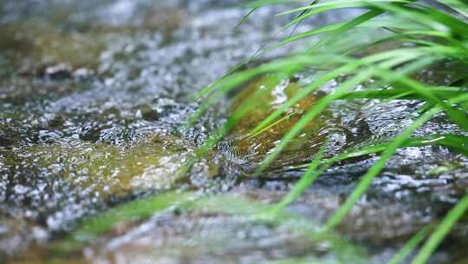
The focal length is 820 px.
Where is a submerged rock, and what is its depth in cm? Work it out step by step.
Position in the image: (273, 135)
Endpoints: (221, 145), (328, 113)
Size in pixels = sqrt((328 - 221)^2 + (145 - 113)^2) = 112 px
Real size ≈ 18.0 cm
Distance from the camera = focal length * real size / size in pixels = 820 * 18.0 / 112 = 131.8 cm
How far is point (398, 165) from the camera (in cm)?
117.1
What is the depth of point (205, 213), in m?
1.110
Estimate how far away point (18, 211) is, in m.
1.142
